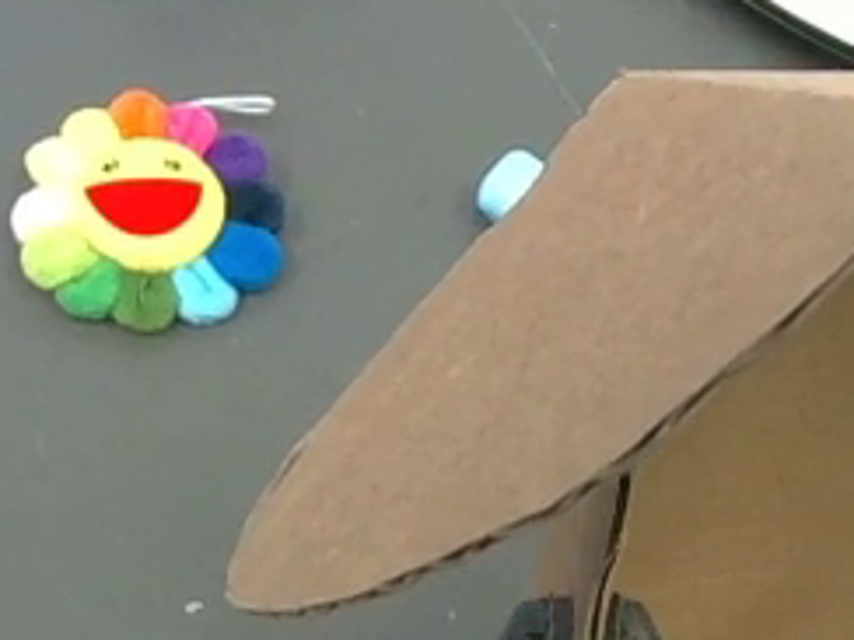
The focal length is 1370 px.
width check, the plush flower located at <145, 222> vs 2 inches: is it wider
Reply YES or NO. YES
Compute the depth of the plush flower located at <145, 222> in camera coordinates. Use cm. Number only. 36.5
